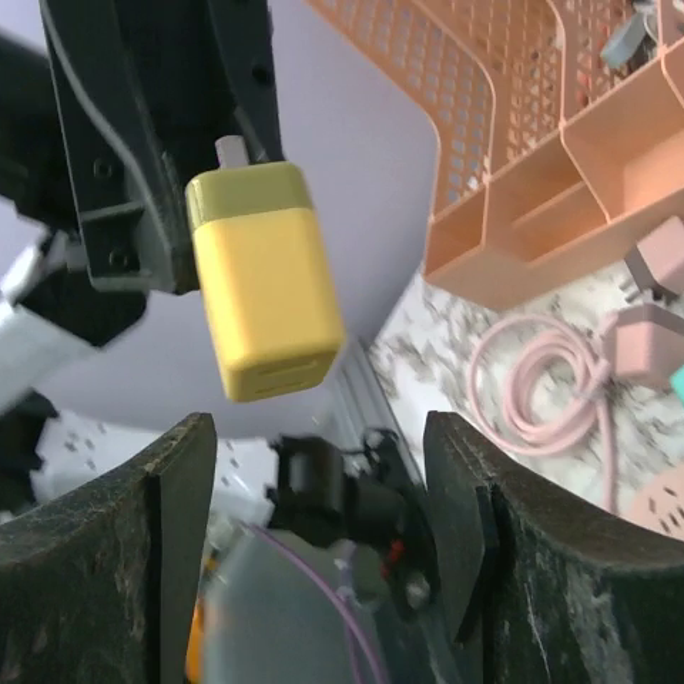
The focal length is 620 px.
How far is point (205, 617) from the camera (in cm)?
104.0
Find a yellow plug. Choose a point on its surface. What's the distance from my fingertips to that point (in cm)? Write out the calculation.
Where the fingertips would meet: pixel (322, 422), depth ≈ 14.9 cm
Yellow plug: pixel (272, 312), depth ≈ 12.4 cm
Ahead = object depth - fingertip depth = 12.4 - 14.9 = -2.5 cm
Right of the fingertips ≈ -0.9 cm
Down from the fingertips ≈ -2.5 cm
Total distance = sqrt(ahead^2 + right^2 + down^2) = sqrt((-2.5)^2 + (-0.9)^2 + (-2.5)^2) = 3.6 cm
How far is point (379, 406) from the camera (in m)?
0.730
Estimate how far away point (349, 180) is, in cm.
72.7
